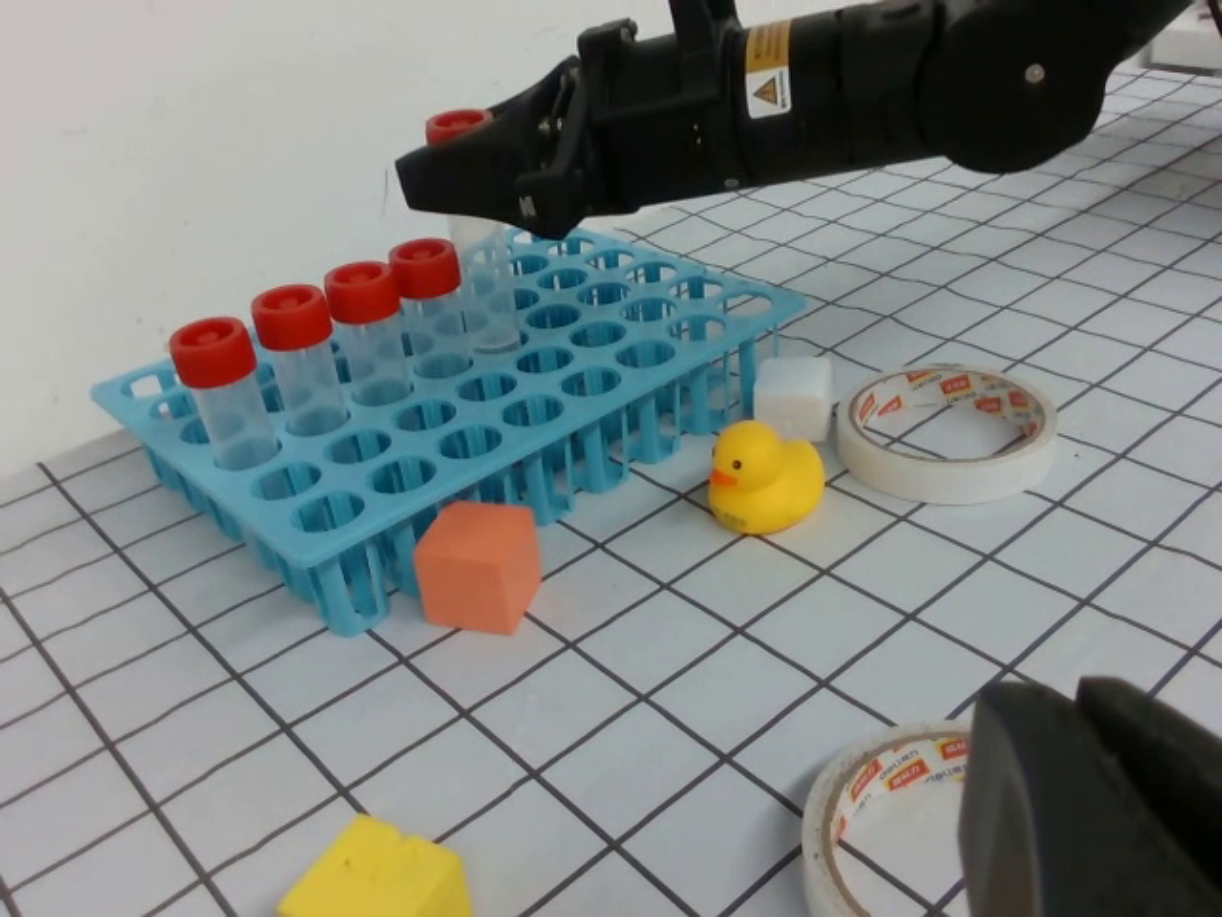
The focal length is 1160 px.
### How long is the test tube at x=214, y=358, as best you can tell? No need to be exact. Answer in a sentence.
From one end to the other, the test tube at x=214, y=358 is roughly 6 cm.

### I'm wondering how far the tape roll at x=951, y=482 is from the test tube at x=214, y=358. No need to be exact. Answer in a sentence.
Measured point to point, the test tube at x=214, y=358 and the tape roll at x=951, y=482 are 30 cm apart.

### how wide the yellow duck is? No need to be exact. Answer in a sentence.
The width of the yellow duck is 5 cm.

